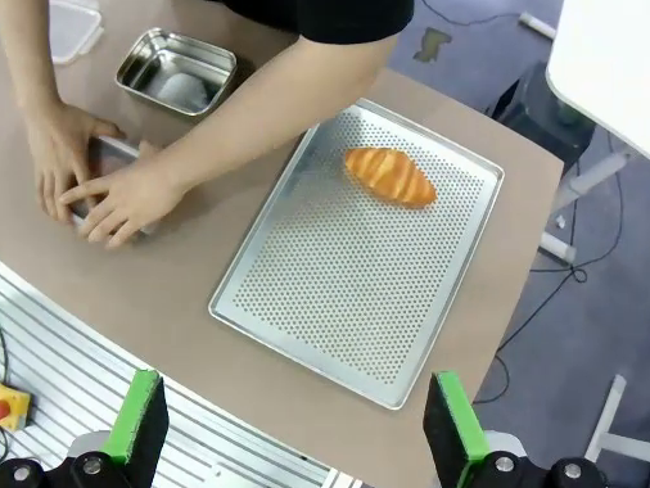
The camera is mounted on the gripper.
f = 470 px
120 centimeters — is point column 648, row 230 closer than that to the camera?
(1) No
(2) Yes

1

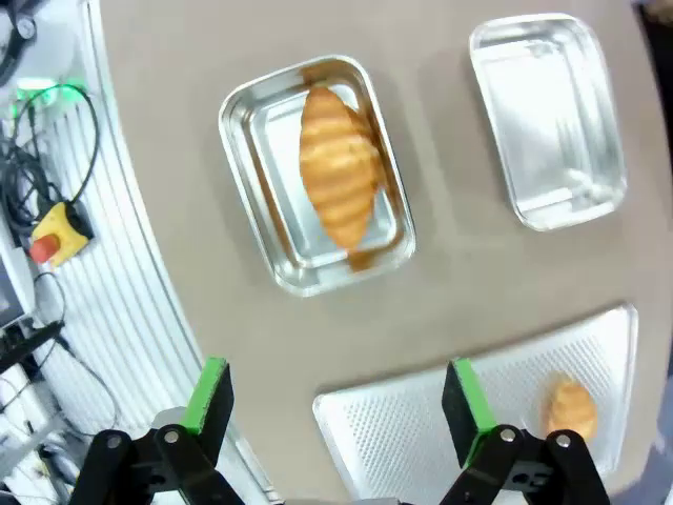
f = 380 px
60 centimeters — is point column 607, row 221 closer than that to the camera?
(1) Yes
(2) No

1

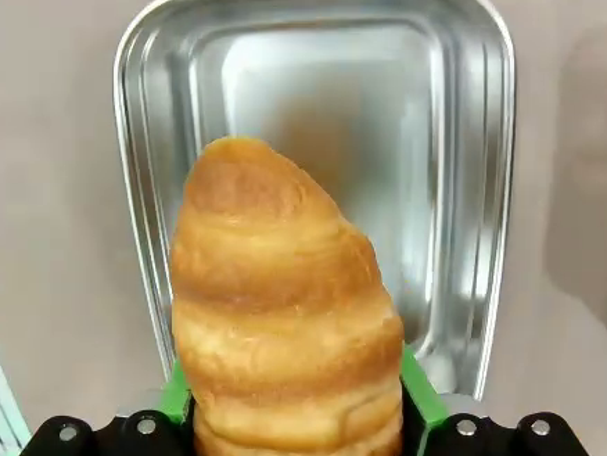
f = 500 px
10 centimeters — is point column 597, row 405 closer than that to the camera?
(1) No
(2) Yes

1

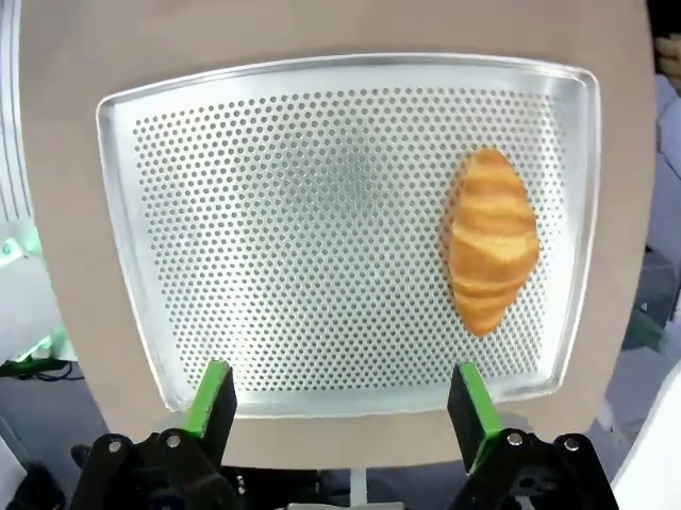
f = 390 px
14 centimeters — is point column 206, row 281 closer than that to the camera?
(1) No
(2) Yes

1

